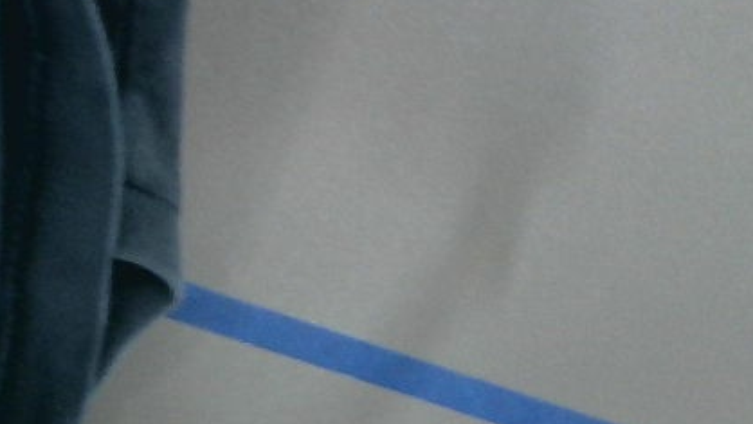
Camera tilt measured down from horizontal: 73 degrees
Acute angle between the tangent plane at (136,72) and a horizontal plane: 19 degrees
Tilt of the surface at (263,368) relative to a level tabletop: 0 degrees
